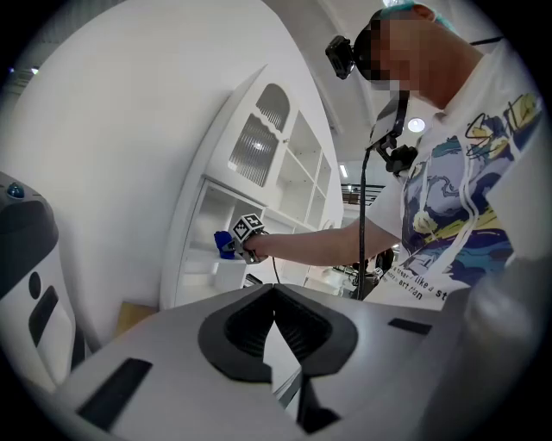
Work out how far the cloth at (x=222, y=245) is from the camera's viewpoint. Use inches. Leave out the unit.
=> 19.3
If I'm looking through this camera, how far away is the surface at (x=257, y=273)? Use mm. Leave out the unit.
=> 909
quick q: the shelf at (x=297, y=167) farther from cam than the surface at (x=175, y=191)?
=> yes
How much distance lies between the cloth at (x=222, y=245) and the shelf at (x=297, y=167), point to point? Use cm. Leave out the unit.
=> 58.9
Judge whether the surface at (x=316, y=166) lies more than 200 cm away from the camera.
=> no
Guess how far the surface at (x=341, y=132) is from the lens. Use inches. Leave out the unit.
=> 157.3
